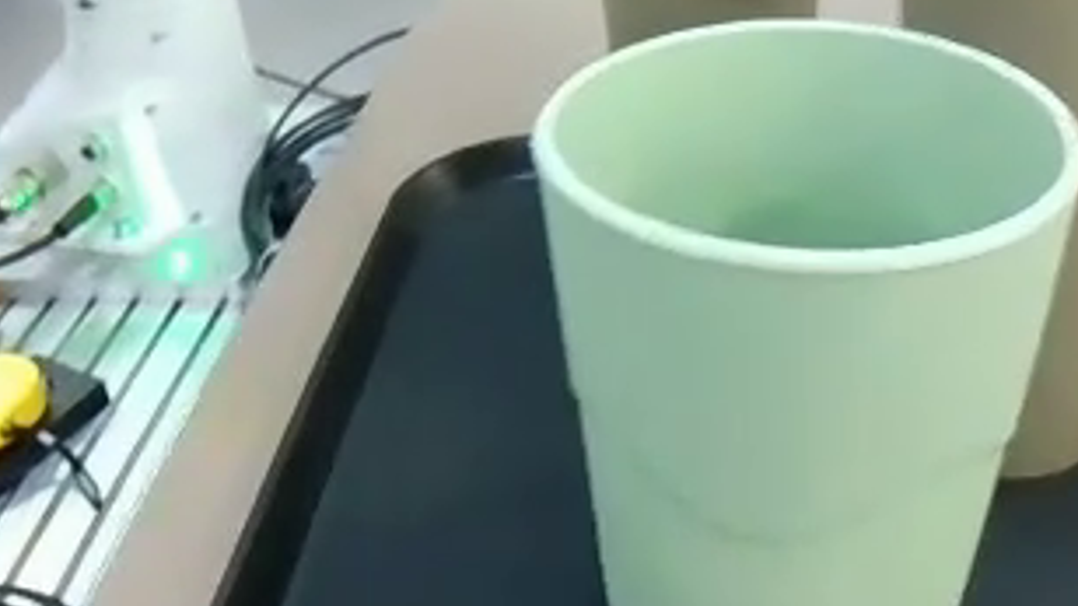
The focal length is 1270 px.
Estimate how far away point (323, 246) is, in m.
0.489
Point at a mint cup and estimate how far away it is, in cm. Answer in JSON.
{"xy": [810, 422], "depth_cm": 18.0}
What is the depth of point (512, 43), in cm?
64.6
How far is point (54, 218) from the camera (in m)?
0.724
